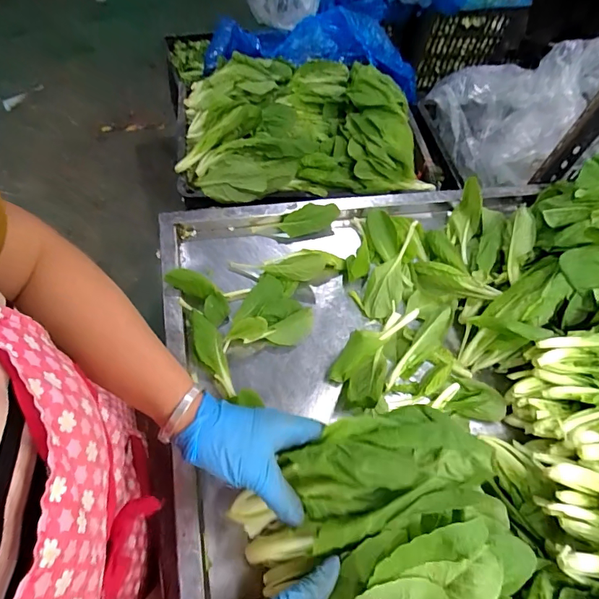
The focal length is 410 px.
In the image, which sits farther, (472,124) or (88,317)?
(472,124)

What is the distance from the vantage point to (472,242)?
0.577 m

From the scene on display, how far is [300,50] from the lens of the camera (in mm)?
1065

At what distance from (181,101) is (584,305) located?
78.2 cm

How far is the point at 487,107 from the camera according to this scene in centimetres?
101.6

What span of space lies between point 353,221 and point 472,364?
248 mm

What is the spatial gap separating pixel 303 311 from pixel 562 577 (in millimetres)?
340

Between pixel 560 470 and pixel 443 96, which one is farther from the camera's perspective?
pixel 443 96

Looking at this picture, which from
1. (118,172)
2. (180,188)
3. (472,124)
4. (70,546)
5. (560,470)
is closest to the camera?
(70,546)

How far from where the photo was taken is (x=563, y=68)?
96.8 centimetres

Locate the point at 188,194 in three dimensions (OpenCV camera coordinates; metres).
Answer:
(-0.198, -0.185, 0.723)

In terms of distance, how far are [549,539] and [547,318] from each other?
0.220 meters

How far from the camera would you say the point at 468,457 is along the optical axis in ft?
1.070

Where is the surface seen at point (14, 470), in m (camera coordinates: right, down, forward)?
(-0.134, 0.080, 0.181)

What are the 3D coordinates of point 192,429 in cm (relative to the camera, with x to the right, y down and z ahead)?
(-7.9, 9.6, 29.4)

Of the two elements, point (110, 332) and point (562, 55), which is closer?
point (110, 332)

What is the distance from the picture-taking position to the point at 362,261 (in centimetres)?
54.0

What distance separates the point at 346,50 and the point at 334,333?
854 mm

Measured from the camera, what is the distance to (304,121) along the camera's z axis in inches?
31.44

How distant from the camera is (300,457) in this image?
318mm

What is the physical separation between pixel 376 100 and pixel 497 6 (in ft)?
2.713

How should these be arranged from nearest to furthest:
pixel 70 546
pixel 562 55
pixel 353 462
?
pixel 70 546 → pixel 353 462 → pixel 562 55

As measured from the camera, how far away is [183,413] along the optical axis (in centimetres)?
30.5
